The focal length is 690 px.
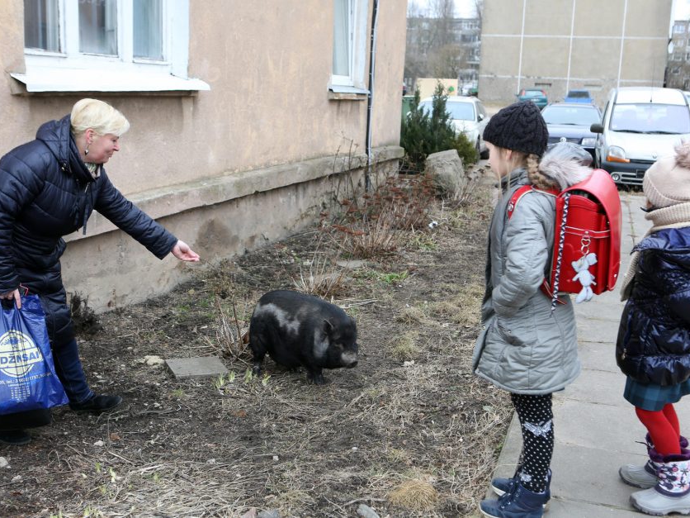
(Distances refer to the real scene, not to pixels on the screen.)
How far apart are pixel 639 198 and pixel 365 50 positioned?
6396 mm

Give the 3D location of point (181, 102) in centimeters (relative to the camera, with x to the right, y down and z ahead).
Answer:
(-143, -137, 604)

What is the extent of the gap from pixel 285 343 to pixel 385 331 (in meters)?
1.32

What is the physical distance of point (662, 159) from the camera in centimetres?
312

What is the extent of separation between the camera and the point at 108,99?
5.20 m

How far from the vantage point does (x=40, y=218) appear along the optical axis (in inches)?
131

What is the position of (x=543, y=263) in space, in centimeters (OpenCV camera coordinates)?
(79, 2, 279)

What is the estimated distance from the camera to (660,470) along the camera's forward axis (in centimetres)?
323

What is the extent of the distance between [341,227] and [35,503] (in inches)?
192

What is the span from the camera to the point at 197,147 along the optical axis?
6.38 meters

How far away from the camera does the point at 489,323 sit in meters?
3.07

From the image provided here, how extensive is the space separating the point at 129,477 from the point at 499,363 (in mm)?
1845

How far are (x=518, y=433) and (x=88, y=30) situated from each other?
165 inches

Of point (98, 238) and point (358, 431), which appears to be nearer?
point (358, 431)

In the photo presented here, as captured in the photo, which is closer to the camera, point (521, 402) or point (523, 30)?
point (521, 402)

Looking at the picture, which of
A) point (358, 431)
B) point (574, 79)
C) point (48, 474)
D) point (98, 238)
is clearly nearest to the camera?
point (48, 474)

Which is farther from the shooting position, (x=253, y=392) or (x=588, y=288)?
(x=253, y=392)

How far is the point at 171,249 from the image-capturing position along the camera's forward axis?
3.98m

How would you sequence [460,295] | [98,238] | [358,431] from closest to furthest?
[358,431] → [98,238] → [460,295]

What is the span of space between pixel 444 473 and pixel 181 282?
360 centimetres

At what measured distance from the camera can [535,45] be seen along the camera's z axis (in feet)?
187

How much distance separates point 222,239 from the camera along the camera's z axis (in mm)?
6962

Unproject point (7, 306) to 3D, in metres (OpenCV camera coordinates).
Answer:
(-1.60, 0.23, 3.26)
